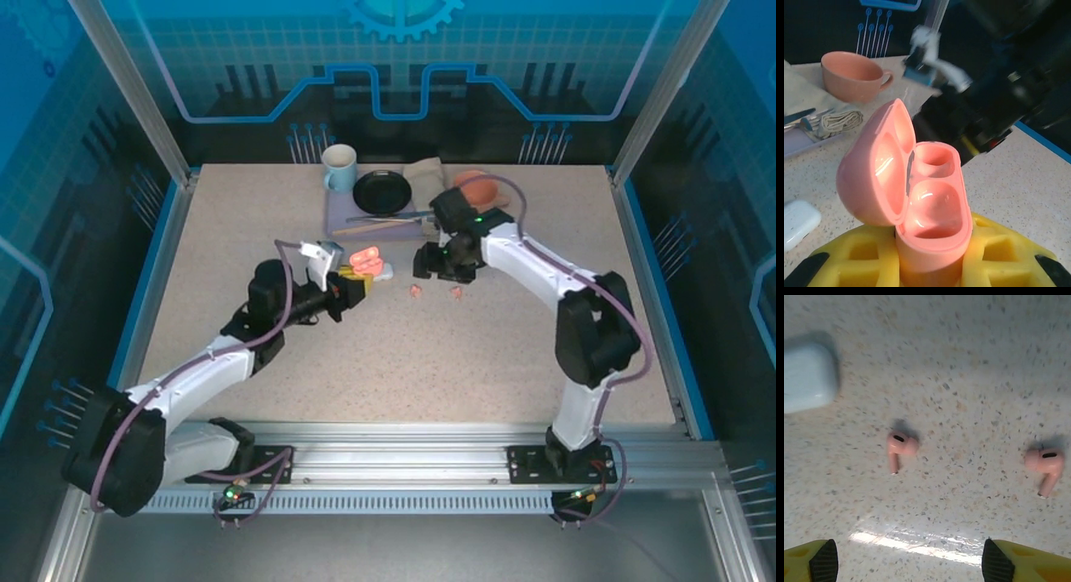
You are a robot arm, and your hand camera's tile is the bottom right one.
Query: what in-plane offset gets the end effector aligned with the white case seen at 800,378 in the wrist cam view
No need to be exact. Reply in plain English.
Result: Just 8 centimeters left and 4 centimeters up.
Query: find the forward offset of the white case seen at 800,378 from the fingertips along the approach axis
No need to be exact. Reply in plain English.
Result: Approx. 12 centimeters.
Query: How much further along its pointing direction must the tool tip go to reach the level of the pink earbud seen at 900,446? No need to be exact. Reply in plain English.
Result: Around 9 centimeters forward.
